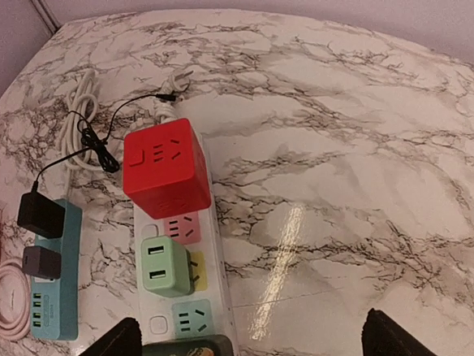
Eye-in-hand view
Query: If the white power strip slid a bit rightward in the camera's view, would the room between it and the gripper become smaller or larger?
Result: smaller
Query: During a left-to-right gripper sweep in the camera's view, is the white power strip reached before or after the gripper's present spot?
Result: before
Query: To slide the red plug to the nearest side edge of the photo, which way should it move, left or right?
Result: left
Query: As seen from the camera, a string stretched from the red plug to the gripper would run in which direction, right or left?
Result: right
